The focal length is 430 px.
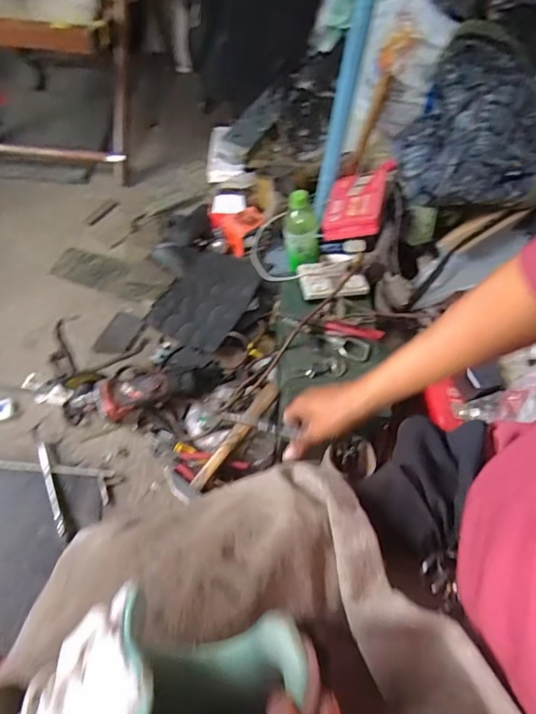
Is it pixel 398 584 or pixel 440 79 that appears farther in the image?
pixel 440 79

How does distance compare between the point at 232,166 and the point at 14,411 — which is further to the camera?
the point at 232,166

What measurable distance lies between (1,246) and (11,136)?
47.2 centimetres

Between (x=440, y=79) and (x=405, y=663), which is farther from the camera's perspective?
(x=440, y=79)

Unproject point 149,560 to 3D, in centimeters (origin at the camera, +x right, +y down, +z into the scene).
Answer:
(-8.2, 14.2, 27.3)

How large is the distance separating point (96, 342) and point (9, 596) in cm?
51.3

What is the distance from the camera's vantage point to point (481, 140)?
75.4 cm

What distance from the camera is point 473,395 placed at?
743 millimetres

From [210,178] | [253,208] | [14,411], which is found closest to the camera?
[14,411]

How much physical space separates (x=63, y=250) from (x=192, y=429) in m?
0.579

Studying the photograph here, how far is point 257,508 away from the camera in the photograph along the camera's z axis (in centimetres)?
33.6

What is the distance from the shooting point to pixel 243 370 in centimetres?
87.0

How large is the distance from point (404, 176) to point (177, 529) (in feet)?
2.526

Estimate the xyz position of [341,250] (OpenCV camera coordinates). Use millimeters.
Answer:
(132, -192, 892)

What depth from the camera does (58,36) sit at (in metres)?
0.928

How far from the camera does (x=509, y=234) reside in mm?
812

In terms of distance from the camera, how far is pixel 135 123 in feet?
4.457

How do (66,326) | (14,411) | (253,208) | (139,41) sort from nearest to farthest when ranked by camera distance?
(14,411) → (66,326) → (253,208) → (139,41)

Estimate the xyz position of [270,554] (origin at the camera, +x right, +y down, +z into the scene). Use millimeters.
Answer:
(0, 140, 285)

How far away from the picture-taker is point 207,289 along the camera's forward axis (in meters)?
0.950

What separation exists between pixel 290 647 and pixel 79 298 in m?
0.925

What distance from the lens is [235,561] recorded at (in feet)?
0.910

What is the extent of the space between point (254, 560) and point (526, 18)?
952mm
